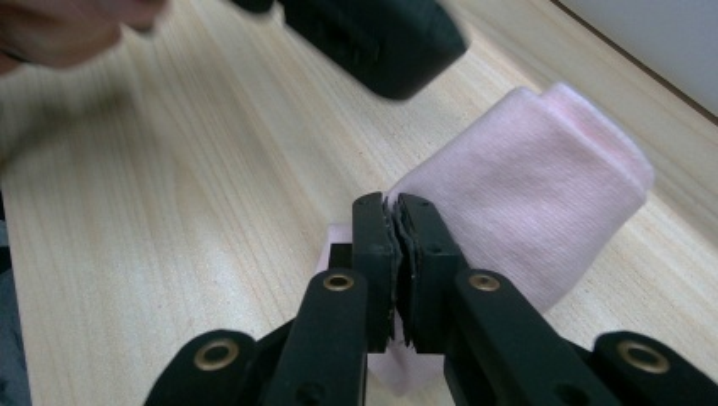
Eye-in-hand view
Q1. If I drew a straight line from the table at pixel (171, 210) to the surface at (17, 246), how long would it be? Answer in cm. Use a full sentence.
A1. Measured point to point, the table at pixel (171, 210) and the surface at (17, 246) are 5.8 cm apart.

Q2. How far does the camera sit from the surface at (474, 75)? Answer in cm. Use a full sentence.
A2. The depth of the surface at (474, 75) is 16.3 cm.

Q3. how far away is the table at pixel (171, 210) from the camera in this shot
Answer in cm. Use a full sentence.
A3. The depth at the table at pixel (171, 210) is 14.1 cm.

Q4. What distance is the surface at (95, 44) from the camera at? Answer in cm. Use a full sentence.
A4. Seen from the camera, the surface at (95, 44) lies at a depth of 12.8 cm.

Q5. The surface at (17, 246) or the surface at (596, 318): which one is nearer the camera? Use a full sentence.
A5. Of the surface at (17, 246) and the surface at (596, 318), the shallower in depth is the surface at (596, 318).

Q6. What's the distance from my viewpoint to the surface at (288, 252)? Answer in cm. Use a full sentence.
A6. From where the picture was taken, the surface at (288, 252) is about 13.1 cm away.

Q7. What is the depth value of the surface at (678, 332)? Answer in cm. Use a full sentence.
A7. From the lens, the surface at (678, 332) is about 11.2 cm away.

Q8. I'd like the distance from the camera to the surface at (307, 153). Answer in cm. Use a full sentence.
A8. From the viewpoint of this photo, the surface at (307, 153) is 14.9 cm away.

